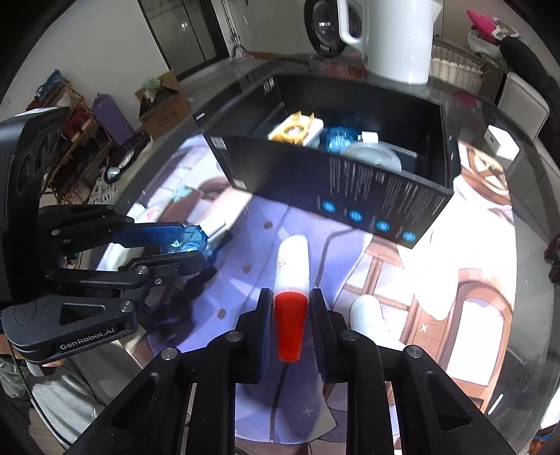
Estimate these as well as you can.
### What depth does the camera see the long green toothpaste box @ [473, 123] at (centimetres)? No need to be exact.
This image doesn't seem to have a long green toothpaste box in it.

### Is it more than 24 centimetres from the camera to the open black cardboard box @ [385, 207]? Write 1 for yes and 0 for no.
0

### How far from the camera would you say the red-capped tube @ [292, 277] is (centimetres)? No need to be exact.
Estimated at 12 centimetres.

